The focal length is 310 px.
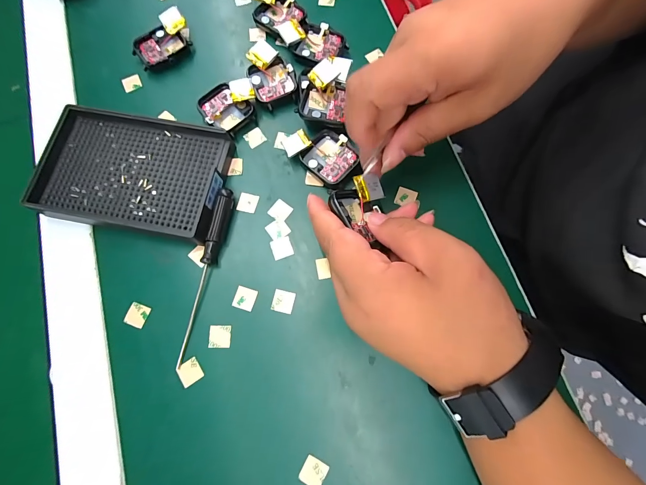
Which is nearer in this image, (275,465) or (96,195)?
(275,465)

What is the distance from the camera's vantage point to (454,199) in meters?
0.25

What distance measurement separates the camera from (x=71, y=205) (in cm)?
24.2

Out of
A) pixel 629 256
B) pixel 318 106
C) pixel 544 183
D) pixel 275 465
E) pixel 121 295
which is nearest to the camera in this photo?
pixel 629 256

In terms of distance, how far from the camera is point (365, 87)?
0.16 m

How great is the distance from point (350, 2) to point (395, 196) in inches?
8.10

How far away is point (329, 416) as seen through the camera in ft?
0.69

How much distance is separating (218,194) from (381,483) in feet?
0.74

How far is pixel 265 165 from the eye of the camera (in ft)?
0.85

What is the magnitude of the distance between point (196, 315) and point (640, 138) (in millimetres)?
344

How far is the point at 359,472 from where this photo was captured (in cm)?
20.3

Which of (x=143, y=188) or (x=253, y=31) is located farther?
(x=253, y=31)

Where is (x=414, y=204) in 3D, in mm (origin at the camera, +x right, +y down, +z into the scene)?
(64, -26, 218)

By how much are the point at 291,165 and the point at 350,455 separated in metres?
0.21

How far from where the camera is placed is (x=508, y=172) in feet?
1.21

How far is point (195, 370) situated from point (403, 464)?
15.3cm

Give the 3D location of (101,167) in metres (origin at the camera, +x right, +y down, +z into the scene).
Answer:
(-0.176, -0.059, 0.250)

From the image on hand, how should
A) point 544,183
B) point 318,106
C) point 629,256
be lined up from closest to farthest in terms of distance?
point 629,256
point 318,106
point 544,183

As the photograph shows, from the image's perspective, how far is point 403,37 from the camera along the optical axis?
164mm

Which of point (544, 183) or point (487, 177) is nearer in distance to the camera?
point (544, 183)

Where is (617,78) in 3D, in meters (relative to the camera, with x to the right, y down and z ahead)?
(0.275, -0.153, 0.294)

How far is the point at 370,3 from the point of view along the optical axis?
30.4 centimetres

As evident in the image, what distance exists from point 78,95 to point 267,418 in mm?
332
